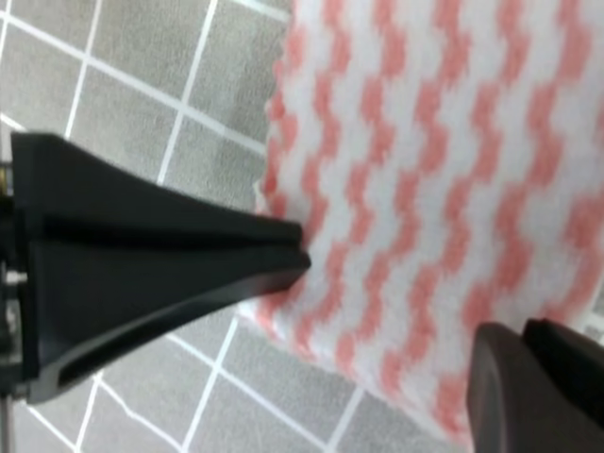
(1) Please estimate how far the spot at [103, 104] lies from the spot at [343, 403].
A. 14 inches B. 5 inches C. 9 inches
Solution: B
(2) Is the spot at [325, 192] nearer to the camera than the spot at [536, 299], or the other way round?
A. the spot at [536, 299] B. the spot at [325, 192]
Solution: A
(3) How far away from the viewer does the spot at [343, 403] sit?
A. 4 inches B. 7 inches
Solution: B
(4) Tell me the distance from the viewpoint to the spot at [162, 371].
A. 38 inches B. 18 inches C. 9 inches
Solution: C
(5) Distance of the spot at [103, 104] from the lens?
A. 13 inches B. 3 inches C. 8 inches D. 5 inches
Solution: C
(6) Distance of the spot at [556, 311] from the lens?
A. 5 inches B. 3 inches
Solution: A
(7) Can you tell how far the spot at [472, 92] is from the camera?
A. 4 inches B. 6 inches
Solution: B
